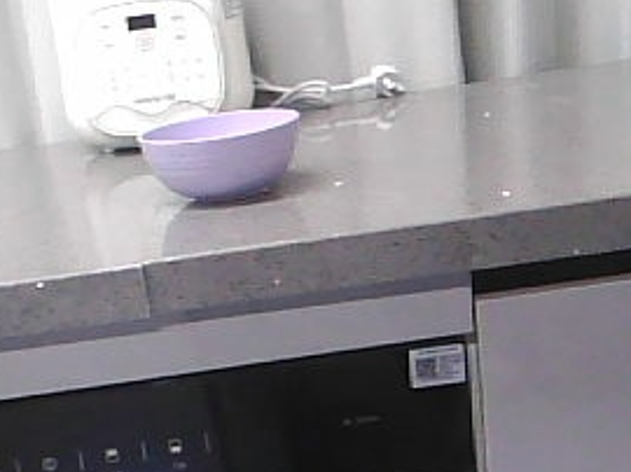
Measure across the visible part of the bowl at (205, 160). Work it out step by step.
Actual span ≈ 11.4 cm
Edge pixels: (156, 170), (296, 142)
Span in the image = √((296 - 156)² + (170 - 142)²) = 143 px
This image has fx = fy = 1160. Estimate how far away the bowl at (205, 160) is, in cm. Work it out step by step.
Distance = focal length × actual span / span in the image = 1160 × 11.4 / 143 = 92.5 cm
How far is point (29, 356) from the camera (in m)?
0.828
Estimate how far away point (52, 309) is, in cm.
80.7
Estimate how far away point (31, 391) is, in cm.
84.0
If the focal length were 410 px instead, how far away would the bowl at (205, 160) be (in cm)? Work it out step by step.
Distance = focal length × actual span / span in the image = 410 × 11.4 / 143 = 32.7 cm
